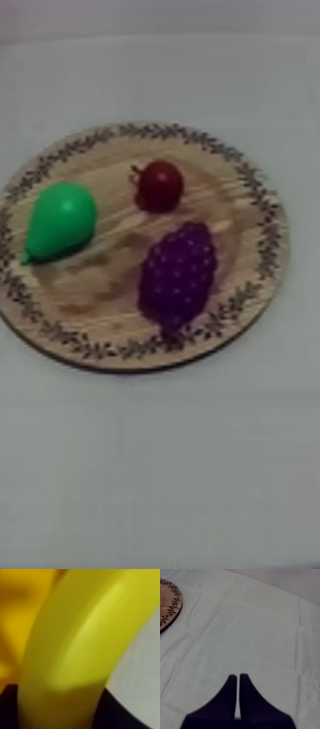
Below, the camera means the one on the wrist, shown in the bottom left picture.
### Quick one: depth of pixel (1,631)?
approx. 0.30m

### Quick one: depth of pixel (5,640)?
approx. 0.30m

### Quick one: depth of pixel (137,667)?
approx. 0.34m

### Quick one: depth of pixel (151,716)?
approx. 0.35m

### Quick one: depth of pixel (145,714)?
approx. 0.35m

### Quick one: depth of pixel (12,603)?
approx. 0.30m

